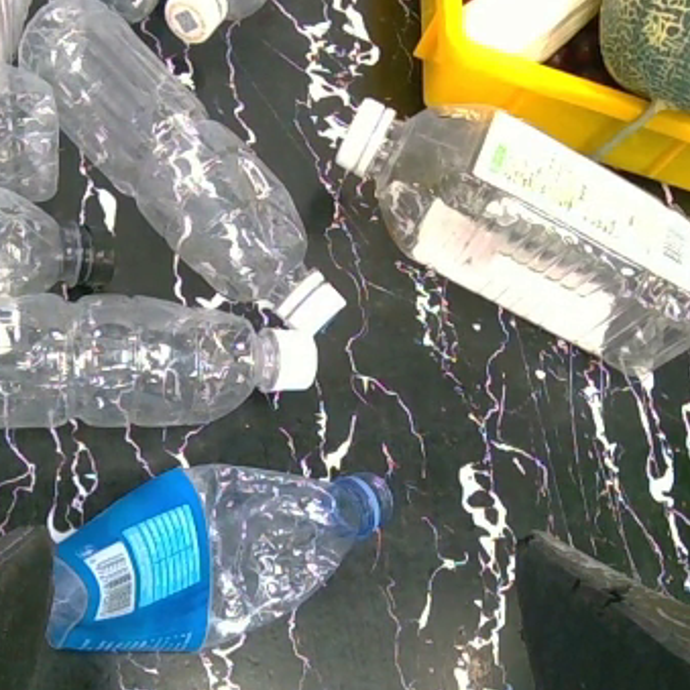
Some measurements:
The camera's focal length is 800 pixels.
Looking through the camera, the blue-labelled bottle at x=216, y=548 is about 337 millimetres away.
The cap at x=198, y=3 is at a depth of 446 millimetres.
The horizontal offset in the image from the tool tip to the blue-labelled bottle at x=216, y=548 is 30 millimetres left.
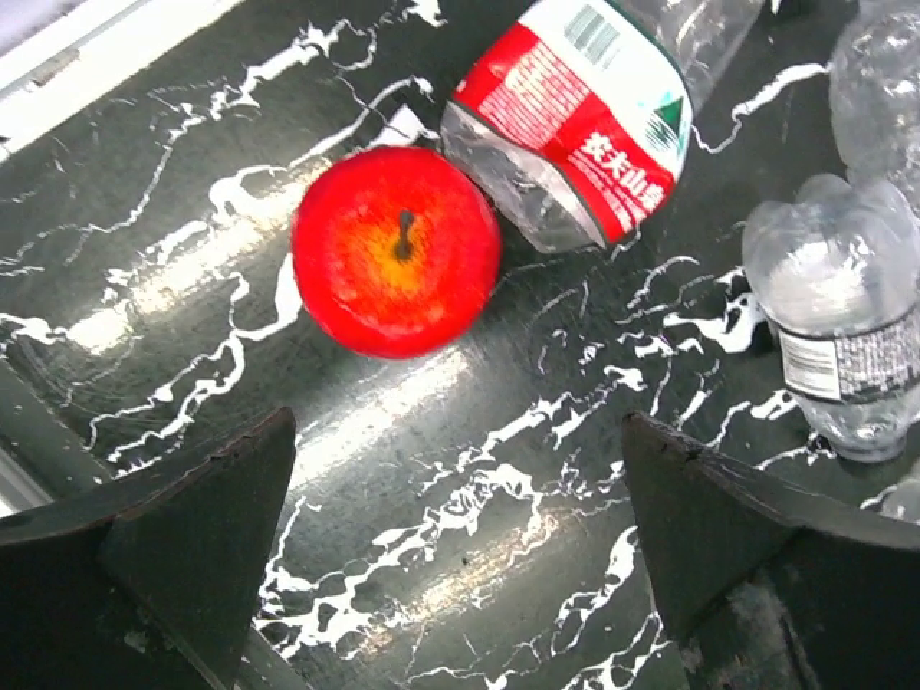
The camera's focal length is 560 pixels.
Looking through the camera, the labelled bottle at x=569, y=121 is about 213 millimetres away.
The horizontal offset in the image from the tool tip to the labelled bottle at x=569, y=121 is 42 millimetres right.
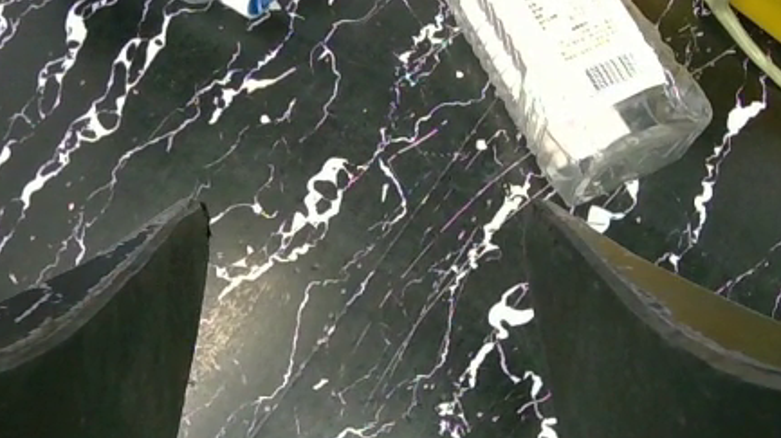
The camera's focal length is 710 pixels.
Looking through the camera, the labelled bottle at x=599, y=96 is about 344 millimetres away.
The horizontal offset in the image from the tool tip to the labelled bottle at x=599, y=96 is 111 millimetres right.
